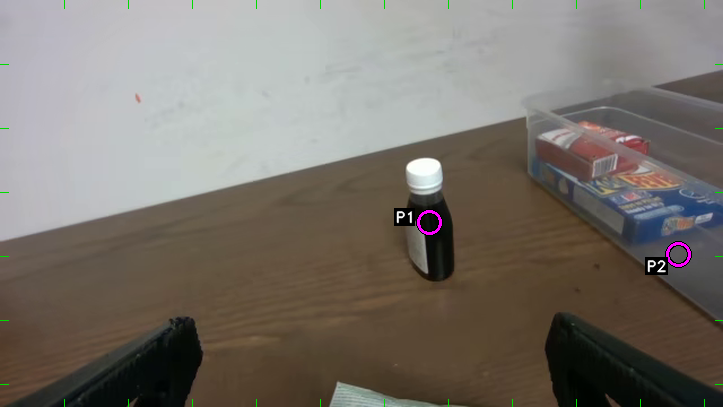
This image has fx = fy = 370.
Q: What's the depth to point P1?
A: approximately 31.3 centimetres
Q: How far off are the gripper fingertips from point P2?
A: approximately 30.5 centimetres
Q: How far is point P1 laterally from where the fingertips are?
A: 5.6 centimetres to the right
